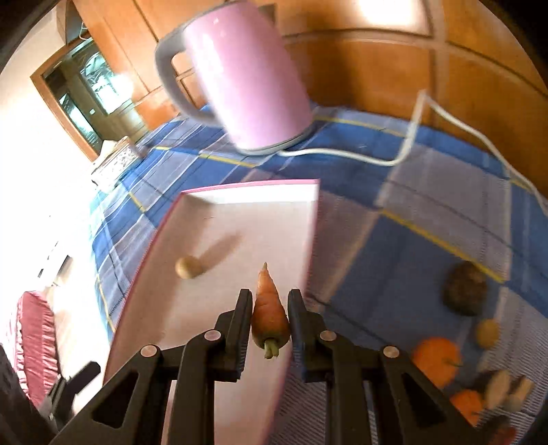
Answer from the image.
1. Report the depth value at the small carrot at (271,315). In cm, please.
I'd estimate 10 centimetres.
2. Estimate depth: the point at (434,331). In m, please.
The depth is 0.12 metres.
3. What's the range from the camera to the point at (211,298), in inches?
Approximately 8 inches.
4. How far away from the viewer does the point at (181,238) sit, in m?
Estimated at 0.26 metres.
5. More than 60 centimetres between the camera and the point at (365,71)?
no
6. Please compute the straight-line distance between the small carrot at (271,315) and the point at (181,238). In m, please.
I get 0.20 metres.
